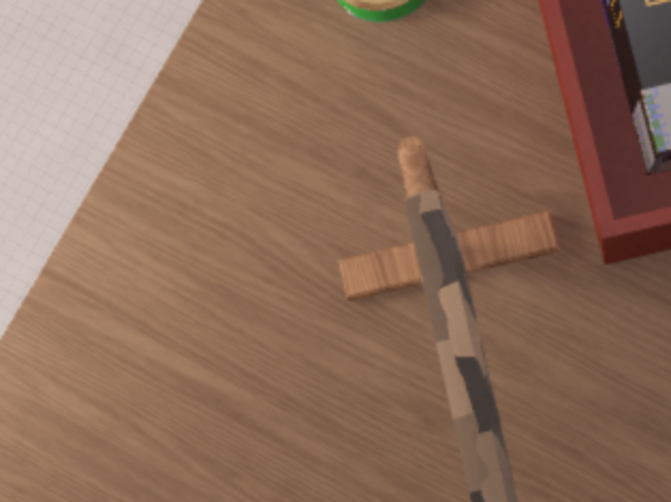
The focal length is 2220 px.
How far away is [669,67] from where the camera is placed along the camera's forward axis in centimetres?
150.5

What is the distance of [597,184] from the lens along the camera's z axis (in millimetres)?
1560

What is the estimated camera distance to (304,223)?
1.661 meters

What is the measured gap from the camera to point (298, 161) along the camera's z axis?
167.5cm

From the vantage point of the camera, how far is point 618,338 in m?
1.606

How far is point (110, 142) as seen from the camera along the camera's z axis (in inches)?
99.81

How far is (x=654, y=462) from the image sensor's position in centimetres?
157.9

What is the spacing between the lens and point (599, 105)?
1.649 m

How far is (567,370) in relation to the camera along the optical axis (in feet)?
5.266
